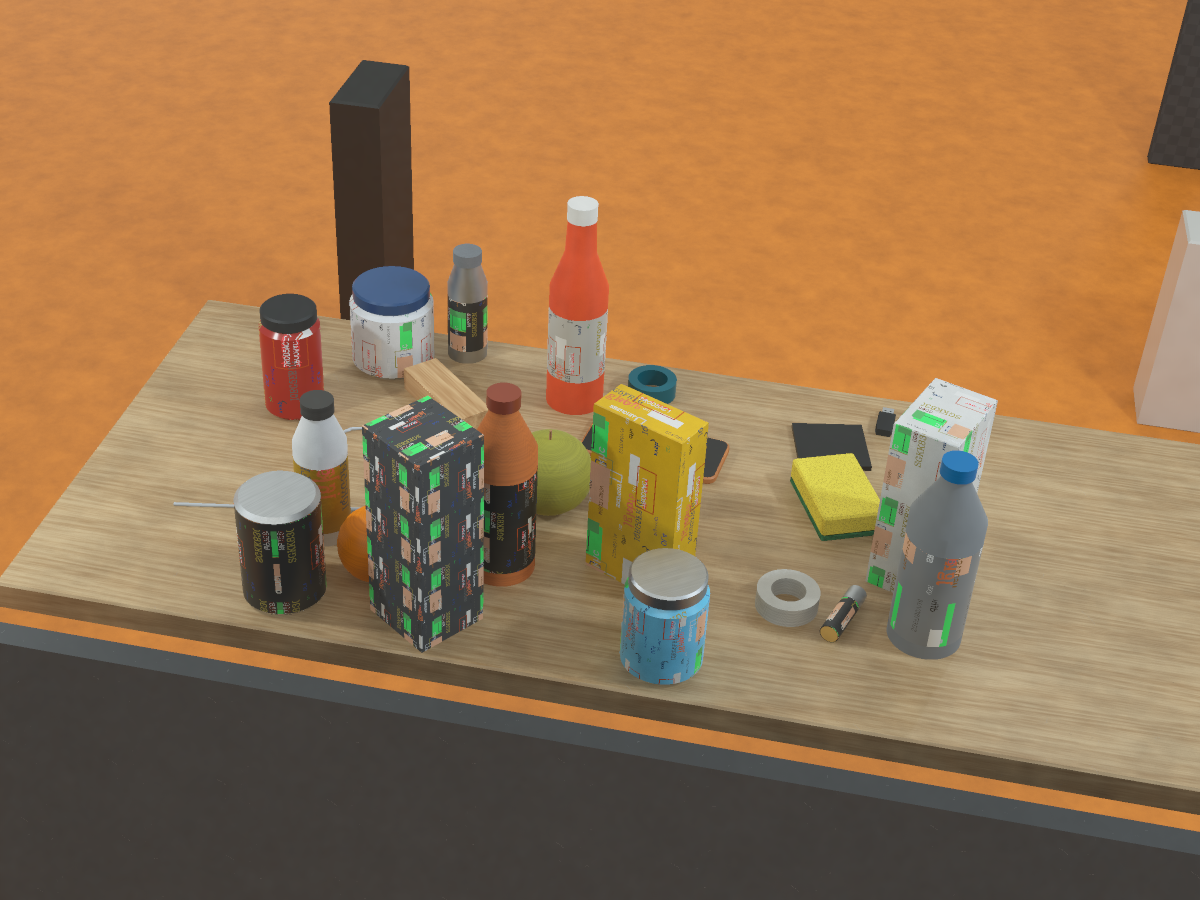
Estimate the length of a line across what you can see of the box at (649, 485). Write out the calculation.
Real size ≈ 10.2 cm
Opposite edges: (590, 480), (701, 491)
Apparent size = √((701 - 590)² + (491 - 480)²) = 112 px
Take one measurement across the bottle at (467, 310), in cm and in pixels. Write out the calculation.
Real size ≈ 13.3 cm
Opposite edges: (467, 244), (467, 363)
Apparent size = 363 - 244 = 119 px
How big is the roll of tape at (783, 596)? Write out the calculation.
Real size ≈ 5.6 cm
Opposite edges: (756, 593), (818, 602)
Apparent size = √((818 - 756)² + (602 - 593)²) = 63 px
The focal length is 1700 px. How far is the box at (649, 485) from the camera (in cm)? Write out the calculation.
Distance = focal length · real size / apparent size = 1700 · 10.2 / 112 = 154.8 cm
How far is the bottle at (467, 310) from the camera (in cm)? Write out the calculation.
Distance = focal length · real size / apparent size = 1700 · 13.3 / 119 = 190.0 cm
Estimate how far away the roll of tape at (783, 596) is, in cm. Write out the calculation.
Distance = focal length · real size / apparent size = 1700 · 5.6 / 63 = 151.1 cm
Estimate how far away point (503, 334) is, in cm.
344.8
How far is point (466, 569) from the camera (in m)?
1.46
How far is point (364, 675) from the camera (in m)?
2.64
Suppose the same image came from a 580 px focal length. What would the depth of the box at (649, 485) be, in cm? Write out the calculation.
Distance = focal length · real size / apparent size = 580 · 10.2 / 112 = 52.8 cm
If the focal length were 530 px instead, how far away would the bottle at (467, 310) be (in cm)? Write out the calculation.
Distance = focal length · real size / apparent size = 530 · 13.3 / 119 = 59.2 cm
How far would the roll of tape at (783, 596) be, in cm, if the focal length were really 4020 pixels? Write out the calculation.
Distance = focal length · real size / apparent size = 4020 · 5.6 / 63 = 357.3 cm
